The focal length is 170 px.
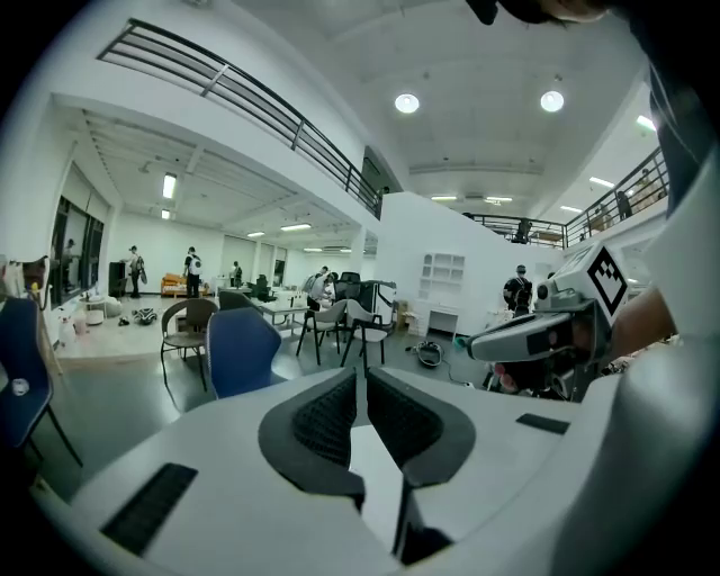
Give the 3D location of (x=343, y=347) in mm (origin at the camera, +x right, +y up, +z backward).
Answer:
(-290, -1056, -2756)

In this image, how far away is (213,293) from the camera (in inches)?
231.80

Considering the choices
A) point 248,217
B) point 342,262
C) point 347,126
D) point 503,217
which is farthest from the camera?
point 342,262

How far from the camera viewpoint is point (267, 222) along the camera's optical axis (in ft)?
16.87

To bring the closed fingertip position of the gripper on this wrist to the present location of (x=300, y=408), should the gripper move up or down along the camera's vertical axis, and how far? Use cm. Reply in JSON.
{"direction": "down", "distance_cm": 4.5}

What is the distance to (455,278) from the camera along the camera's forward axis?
4.02 meters

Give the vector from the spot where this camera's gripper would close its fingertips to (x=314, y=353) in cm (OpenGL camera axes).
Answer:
(-69.7, -97.7, -226.2)

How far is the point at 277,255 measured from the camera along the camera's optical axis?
6.95m

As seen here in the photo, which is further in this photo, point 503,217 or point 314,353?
point 503,217

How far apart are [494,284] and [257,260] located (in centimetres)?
823.0

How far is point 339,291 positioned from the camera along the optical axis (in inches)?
118.72

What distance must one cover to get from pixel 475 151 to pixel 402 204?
177.19 inches

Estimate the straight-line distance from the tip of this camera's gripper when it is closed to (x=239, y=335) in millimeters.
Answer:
942

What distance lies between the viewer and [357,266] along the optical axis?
4.47 m

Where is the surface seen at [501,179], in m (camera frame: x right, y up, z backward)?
(6.526, 4.904, -5.803)

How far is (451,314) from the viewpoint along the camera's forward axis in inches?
148.28

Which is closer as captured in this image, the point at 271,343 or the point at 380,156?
the point at 271,343

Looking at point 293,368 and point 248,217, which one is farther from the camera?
point 248,217

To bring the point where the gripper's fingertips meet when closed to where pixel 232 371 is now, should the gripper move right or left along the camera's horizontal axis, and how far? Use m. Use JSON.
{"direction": "left", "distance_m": 0.652}

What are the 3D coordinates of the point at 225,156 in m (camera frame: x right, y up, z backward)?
(-2.098, 1.985, -1.837)

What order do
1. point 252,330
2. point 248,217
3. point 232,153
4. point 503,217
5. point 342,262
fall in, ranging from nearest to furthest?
point 252,330 < point 232,153 < point 248,217 < point 503,217 < point 342,262

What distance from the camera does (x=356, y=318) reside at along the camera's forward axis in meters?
2.01

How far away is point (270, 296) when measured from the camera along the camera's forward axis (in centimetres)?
596.0

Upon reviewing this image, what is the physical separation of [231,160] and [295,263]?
5.88 meters

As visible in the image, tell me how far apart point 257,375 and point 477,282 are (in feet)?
15.32

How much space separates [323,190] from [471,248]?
12.521 feet

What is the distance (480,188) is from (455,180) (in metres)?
1.54
